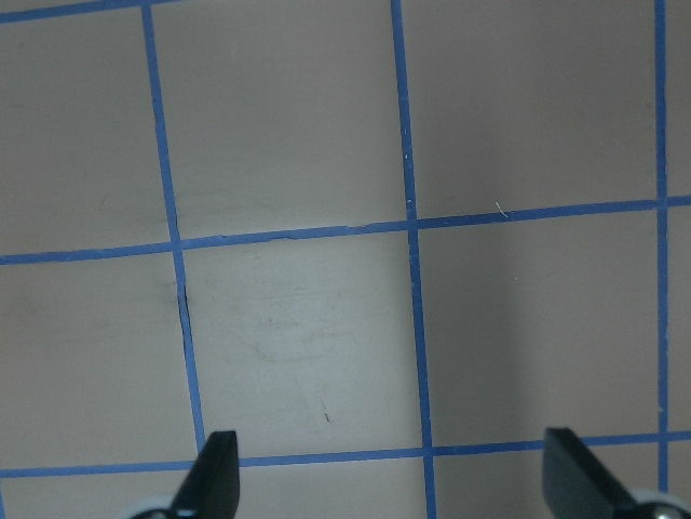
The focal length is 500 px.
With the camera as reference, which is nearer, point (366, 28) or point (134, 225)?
point (366, 28)

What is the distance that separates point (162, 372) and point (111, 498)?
0.525 feet

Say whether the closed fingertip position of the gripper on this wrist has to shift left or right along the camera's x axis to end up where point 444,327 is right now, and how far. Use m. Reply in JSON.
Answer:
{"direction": "right", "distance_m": 0.084}

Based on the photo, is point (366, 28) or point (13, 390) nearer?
point (366, 28)

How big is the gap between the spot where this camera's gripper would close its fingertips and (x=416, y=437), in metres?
0.389

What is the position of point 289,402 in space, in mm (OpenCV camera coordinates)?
(-64, 152, 526)

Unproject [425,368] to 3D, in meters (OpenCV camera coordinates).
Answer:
(0.078, 0.113, 0.514)

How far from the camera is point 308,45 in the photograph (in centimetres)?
48.1

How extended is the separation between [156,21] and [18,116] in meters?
0.171

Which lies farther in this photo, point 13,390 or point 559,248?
point 13,390

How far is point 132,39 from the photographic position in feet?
1.599

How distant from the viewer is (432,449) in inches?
20.63

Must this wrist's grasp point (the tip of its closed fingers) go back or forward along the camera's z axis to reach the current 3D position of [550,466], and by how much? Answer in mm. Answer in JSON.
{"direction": "back", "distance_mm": 20}

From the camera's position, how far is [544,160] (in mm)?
483

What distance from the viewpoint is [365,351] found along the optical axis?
515mm

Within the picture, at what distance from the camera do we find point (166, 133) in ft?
1.632

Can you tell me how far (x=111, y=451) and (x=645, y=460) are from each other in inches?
22.26

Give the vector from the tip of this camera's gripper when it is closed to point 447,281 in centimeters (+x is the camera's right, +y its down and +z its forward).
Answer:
(8.6, -3.5, 34.2)

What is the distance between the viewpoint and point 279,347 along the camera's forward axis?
519 mm

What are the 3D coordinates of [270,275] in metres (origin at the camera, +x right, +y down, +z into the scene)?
(-0.082, 0.017, 0.511)

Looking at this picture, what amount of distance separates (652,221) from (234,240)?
1.355 feet

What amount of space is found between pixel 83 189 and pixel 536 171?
0.453m

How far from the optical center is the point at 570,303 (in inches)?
19.64

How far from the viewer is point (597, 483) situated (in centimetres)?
11.4

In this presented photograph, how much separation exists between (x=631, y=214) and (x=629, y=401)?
19.0 cm
